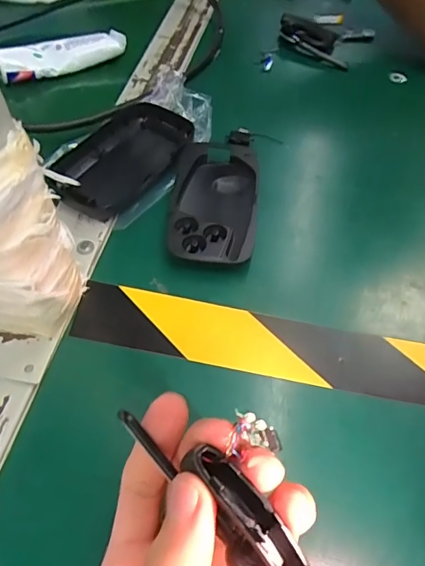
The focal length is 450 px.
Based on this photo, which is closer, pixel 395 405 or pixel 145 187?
pixel 395 405

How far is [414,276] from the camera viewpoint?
67.2 centimetres

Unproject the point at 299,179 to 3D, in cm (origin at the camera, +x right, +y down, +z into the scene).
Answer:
(11.8, -13.9, 61.9)

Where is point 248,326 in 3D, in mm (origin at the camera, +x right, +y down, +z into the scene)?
(21, 25, 261)

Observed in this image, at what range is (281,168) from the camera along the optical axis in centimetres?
61.5

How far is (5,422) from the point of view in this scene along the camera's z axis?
22.8cm

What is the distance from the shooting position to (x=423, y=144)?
1.632 ft

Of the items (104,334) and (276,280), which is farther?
(276,280)

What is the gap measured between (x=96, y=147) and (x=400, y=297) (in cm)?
53.2

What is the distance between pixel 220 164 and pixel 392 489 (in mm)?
237

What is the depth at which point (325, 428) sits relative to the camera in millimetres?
224

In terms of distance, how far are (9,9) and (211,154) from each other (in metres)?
0.326

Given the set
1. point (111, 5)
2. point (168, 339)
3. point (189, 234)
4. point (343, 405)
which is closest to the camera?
point (343, 405)

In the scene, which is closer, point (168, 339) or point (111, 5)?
point (168, 339)

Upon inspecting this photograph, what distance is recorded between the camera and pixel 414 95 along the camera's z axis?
43.5 centimetres

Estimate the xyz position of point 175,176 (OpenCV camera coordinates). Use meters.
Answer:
(-0.024, -0.072, 0.318)

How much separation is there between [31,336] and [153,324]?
0.066 m

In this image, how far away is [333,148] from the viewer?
1.807ft

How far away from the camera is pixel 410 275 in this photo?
674mm

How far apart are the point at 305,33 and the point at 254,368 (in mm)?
344

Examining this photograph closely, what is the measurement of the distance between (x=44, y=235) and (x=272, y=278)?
58.0cm

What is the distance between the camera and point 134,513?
17.1 centimetres

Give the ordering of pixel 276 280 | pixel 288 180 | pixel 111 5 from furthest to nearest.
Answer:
pixel 276 280 > pixel 288 180 > pixel 111 5
